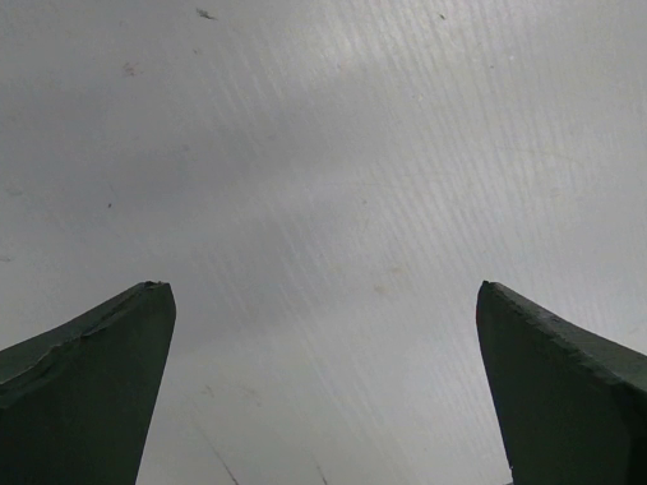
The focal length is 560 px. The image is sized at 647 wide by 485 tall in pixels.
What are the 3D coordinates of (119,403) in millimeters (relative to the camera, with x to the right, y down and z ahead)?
(-42, 33, 114)

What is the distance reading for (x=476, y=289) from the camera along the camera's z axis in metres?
0.251

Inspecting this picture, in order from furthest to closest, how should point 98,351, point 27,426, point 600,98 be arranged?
point 600,98 > point 98,351 > point 27,426

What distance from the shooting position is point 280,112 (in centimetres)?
21.6

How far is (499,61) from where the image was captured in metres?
0.214

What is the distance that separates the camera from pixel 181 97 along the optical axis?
0.694 ft

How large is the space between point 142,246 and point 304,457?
0.440ft

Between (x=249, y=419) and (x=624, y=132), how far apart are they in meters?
0.212

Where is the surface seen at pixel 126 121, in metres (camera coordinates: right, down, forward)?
(-0.076, -0.047, 0.214)

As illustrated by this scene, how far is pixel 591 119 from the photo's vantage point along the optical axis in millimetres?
224

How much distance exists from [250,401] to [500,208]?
0.146 metres

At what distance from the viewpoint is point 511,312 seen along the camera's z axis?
0.399ft

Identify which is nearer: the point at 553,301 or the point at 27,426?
the point at 27,426

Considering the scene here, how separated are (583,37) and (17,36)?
0.702 ft

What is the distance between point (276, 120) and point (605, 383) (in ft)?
0.538

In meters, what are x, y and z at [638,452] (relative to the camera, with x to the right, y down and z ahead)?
(0.041, 0.027, 0.072)

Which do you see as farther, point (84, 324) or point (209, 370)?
point (209, 370)

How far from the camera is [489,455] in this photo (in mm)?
288

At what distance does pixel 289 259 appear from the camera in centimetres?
24.0

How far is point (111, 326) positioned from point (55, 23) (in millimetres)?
143

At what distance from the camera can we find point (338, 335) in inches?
10.07

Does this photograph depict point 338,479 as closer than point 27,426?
No

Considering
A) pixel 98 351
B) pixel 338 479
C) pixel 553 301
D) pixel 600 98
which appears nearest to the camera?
pixel 98 351
